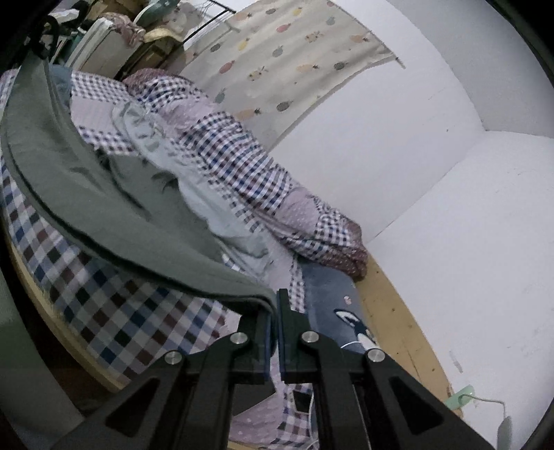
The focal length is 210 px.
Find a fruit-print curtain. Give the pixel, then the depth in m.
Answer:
(294, 66), 1.242 m

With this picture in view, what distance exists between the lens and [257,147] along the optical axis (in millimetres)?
1334

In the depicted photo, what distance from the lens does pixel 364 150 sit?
1449mm

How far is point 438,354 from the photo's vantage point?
0.59 metres

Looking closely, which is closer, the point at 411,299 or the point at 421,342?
the point at 421,342

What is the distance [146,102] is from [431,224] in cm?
201.9

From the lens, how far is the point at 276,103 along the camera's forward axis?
1.37 m

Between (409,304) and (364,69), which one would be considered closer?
(409,304)

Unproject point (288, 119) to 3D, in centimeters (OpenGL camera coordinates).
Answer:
(11.7, 89.7, -141.8)

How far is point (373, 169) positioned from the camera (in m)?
1.50

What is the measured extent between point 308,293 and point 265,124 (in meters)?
1.23

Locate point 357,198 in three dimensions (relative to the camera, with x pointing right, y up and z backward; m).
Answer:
(0.677, 0.329, -1.590)

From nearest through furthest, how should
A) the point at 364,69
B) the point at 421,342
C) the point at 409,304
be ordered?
1. the point at 421,342
2. the point at 409,304
3. the point at 364,69

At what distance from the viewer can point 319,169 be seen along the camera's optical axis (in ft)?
5.04

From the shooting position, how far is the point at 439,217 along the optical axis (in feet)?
3.90

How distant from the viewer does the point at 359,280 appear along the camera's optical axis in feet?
4.36

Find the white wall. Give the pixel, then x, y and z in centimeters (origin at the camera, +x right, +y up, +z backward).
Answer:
[398,155], at (102.0, 68.4, -142.9)

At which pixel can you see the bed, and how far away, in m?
[114,311], 0.283 m

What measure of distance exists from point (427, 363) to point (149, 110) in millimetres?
1801

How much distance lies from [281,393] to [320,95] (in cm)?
177.5
